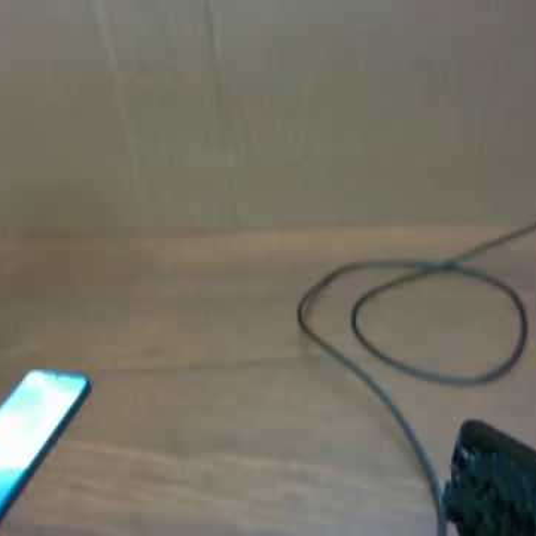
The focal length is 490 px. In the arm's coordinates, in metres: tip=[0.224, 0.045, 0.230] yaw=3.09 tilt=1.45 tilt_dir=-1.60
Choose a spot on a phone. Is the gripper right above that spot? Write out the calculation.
Phone: at (27, 422)
Spot straight below the gripper: below the picture
Gap right in the picture ~ -0.213 m
Gap up in the picture ~ 0.231 m
Picture right, in the arm's axes = (cos(yaw), sin(yaw)) = (cos(3.09), sin(3.09)) = (-0.999, 0.052)
Picture up, in the arm's axes = (-sin(yaw), cos(yaw)) = (-0.052, -0.999)
Move = gap right * picture right + gap up * picture up = -0.213 * (-0.999, 0.052) + 0.231 * (-0.052, -0.999) = (0.201, -0.242) m
New position = tip + move = (0.224, 0.045) + (0.201, -0.242) = (0.425, -0.197) m
Distance to move = sqrt(0.201**2 + (-0.242)**2) = 0.315 m
Lined up (within 0.02 m)? 0.315 >= 0.02, so no
